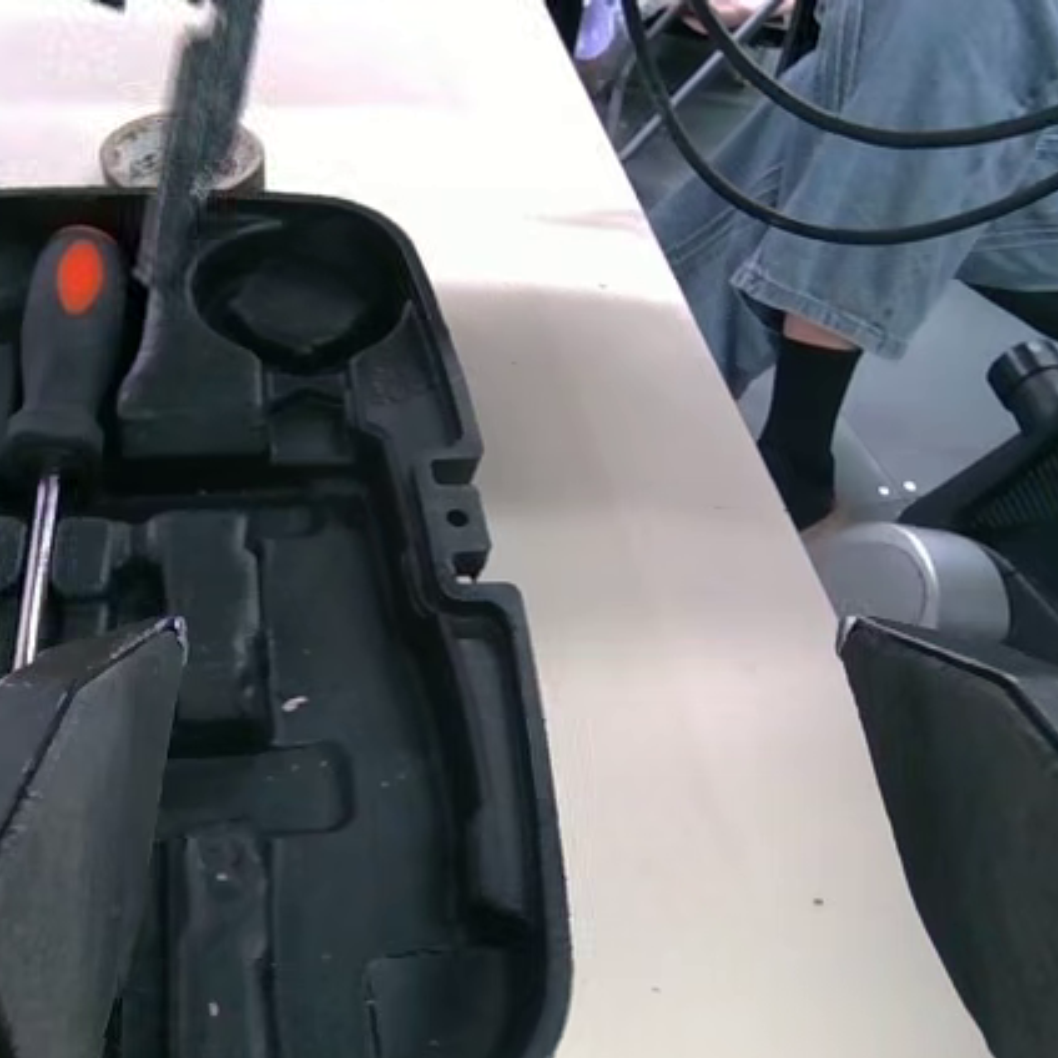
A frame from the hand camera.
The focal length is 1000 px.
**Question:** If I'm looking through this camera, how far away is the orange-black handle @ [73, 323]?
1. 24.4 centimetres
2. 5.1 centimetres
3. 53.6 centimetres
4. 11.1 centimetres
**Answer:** 1. 24.4 centimetres

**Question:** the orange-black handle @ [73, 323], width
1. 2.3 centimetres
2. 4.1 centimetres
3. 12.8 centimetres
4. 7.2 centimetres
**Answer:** 1. 2.3 centimetres

